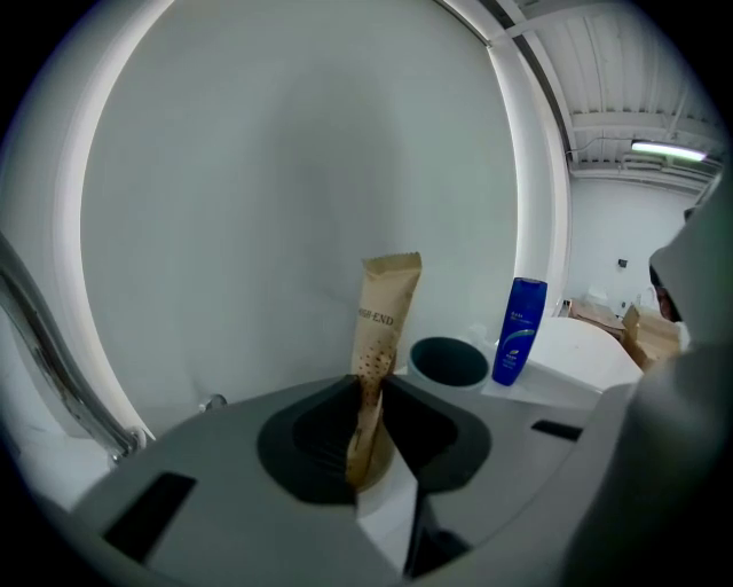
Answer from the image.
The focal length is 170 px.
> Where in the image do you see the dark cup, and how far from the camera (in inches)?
<448, 360>, 7.1in
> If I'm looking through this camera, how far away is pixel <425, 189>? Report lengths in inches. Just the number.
13.6
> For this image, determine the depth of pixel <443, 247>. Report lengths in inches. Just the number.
16.4
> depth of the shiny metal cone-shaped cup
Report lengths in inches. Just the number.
Not in this picture
